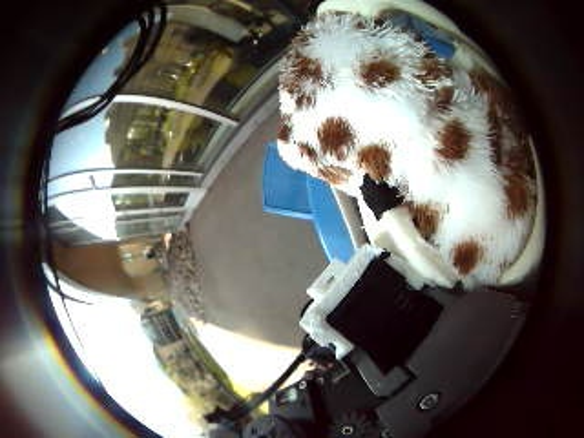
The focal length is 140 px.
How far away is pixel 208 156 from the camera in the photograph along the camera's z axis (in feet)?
5.88

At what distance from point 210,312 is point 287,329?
3.38 metres

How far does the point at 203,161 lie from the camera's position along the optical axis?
1.86 metres

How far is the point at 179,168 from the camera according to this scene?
1.67 m

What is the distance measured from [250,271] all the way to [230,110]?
2095mm

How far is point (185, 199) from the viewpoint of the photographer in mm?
2438

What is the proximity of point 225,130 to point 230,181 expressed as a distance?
713mm

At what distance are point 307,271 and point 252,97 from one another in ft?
6.33

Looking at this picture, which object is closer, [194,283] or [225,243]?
[225,243]

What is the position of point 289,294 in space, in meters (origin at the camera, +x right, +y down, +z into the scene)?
(-0.015, 0.920, 1.471)

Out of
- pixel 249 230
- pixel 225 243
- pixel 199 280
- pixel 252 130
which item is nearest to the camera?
pixel 252 130

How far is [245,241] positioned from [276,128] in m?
1.45

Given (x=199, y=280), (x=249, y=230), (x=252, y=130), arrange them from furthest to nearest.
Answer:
1. (x=199, y=280)
2. (x=249, y=230)
3. (x=252, y=130)

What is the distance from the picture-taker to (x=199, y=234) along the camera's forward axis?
281.3cm

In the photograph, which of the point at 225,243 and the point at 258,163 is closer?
the point at 258,163

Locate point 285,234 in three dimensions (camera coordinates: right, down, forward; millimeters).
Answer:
(-51, 195, 1412)

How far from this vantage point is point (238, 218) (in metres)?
1.85

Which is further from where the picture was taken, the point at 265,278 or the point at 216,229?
the point at 216,229

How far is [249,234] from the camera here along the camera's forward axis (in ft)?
5.73

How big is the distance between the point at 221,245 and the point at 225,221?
0.48 m

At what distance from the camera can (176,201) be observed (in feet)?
8.01

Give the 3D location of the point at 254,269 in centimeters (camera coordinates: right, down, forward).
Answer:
(-48.5, 72.4, 176.4)

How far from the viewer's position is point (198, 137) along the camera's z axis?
57.17 inches
